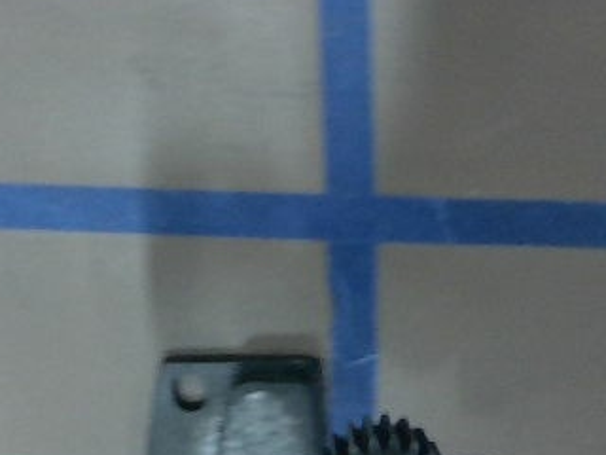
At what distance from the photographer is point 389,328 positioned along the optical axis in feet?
0.606

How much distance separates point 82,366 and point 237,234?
1.81 inches

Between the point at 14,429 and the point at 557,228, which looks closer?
the point at 557,228

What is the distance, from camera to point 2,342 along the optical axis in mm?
191

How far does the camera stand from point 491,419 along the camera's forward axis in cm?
19.0

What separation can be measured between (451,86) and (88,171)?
74 millimetres

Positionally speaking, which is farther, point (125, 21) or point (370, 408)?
point (370, 408)

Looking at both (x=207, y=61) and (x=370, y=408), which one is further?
(x=370, y=408)

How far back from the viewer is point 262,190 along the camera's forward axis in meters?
0.176

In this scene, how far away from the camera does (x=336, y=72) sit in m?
0.168

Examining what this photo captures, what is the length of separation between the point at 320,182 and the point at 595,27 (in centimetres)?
6.0

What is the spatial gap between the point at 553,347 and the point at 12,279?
11.4 centimetres

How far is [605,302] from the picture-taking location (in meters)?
0.180

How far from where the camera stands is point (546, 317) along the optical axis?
0.182 meters

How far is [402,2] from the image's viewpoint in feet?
0.535

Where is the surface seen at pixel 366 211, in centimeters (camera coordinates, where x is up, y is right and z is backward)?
(0.3, 1.3, -17.7)

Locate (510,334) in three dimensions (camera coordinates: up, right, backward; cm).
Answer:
(-2.2, 4.3, -18.3)

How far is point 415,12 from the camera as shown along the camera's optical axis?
164 millimetres

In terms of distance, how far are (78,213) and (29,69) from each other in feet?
0.100

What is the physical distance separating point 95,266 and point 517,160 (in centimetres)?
8.9

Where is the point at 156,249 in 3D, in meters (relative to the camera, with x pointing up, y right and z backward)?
(-0.004, -0.030, -0.182)
